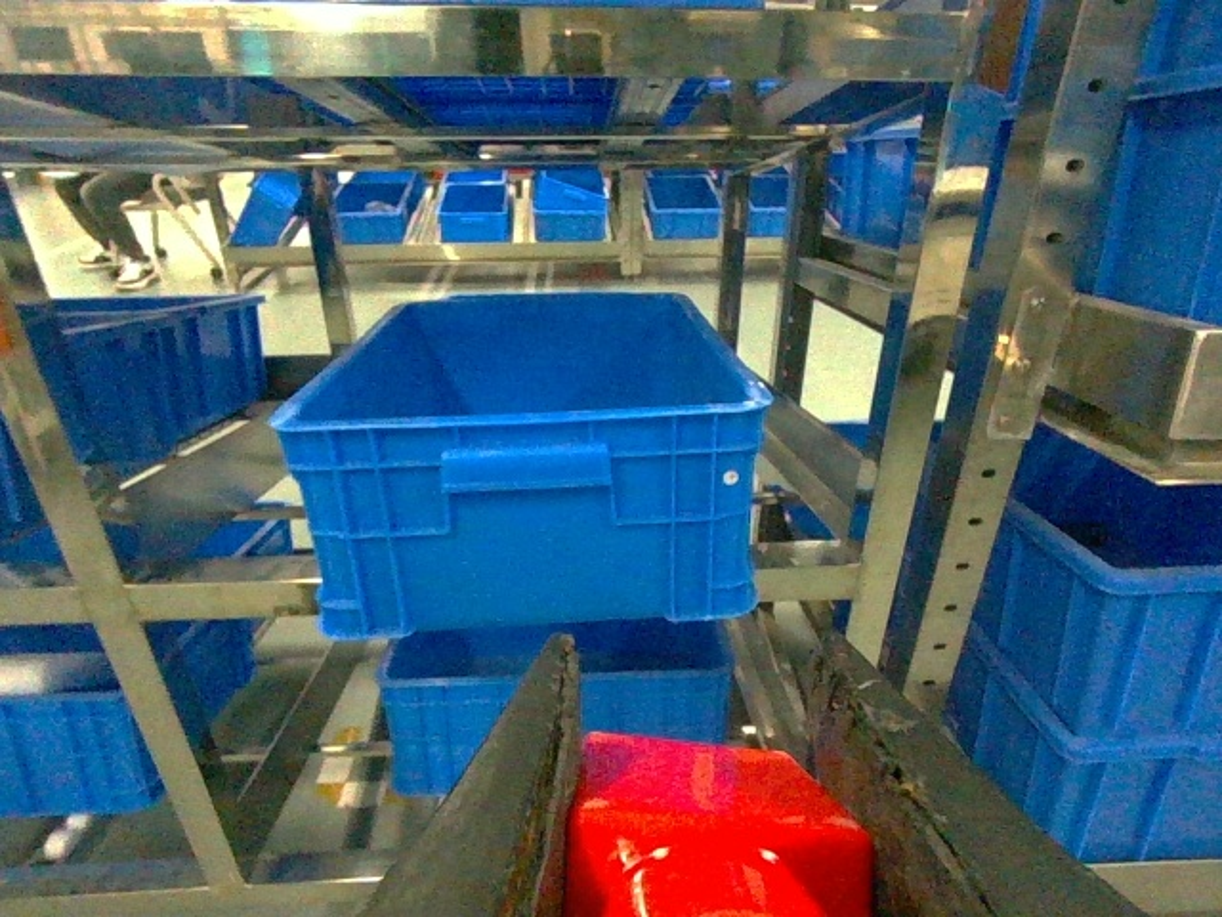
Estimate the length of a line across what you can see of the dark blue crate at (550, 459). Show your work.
Physical span ≈ 29.9 cm
Edges: (293, 473), (757, 448)
Span in pixels = √((757 − 293)² + (473 − 448)²) = 465 px
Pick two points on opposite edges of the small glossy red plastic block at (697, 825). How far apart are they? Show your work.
Physical span ≈ 2.7 cm
Edges: (569, 825), (858, 825)
Span in pixels = 858 − 569 = 289 px
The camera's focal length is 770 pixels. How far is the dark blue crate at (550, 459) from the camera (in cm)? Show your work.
Distance from the camera = focal length × physical span ÷ span in pixels = 770 × 29.9 ÷ 465 = 49.5 cm
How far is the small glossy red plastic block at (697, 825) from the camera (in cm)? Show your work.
Distance from the camera = focal length × physical span ÷ span in pixels = 770 × 2.7 ÷ 289 = 7.2 cm
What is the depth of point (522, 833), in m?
0.064
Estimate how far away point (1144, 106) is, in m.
0.532
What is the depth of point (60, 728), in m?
0.857
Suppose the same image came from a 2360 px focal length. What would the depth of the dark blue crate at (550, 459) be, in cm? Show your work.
Distance from the camera = focal length × physical span ÷ span in pixels = 2360 × 29.9 ÷ 465 = 151.8 cm
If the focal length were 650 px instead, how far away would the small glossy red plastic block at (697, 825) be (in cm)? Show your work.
Distance from the camera = focal length × physical span ÷ span in pixels = 650 × 2.7 ÷ 289 = 6.1 cm
